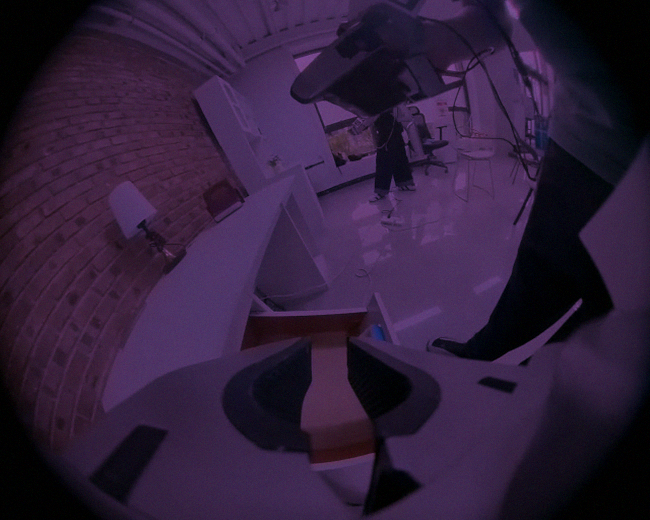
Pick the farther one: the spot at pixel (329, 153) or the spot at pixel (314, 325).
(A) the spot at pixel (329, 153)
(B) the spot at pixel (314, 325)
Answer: A
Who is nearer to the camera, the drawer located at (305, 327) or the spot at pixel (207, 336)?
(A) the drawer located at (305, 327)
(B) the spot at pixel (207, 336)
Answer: B
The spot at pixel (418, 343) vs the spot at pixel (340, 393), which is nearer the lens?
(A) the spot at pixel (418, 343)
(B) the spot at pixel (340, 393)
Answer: B
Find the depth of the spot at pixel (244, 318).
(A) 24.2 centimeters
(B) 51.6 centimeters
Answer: A
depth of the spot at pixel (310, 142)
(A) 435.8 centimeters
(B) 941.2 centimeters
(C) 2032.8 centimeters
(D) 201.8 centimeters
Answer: D
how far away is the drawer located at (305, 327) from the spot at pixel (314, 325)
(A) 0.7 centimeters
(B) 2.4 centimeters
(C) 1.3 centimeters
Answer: B
